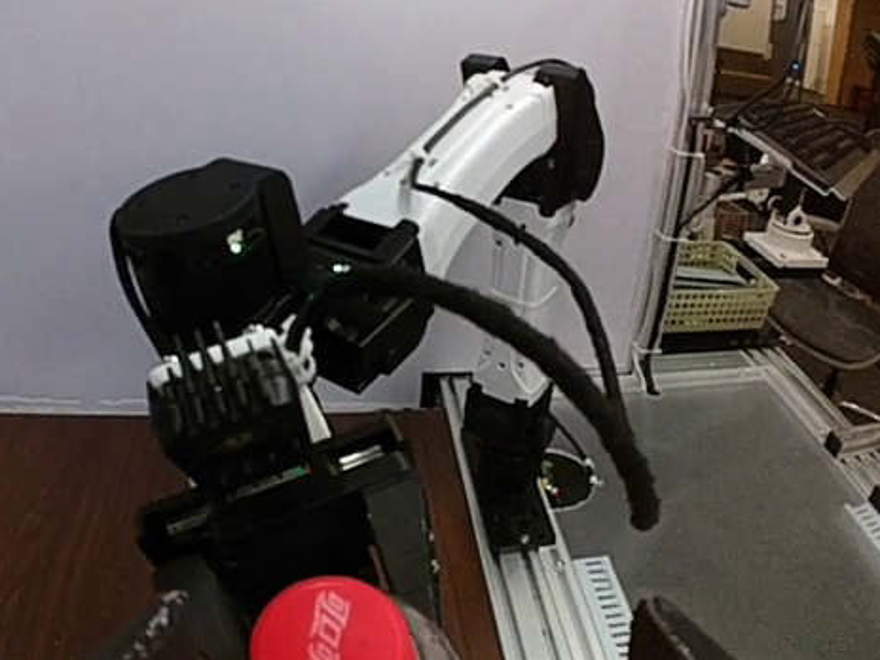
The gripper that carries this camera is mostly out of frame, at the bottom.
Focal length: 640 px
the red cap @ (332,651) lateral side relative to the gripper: left
